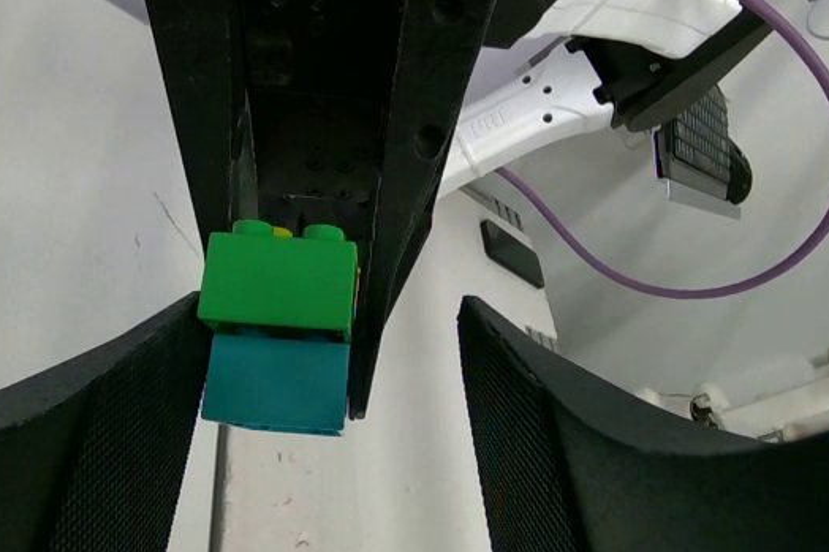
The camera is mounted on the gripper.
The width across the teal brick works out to 19mm.
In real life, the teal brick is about 29mm long.
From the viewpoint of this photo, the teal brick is 132mm away.
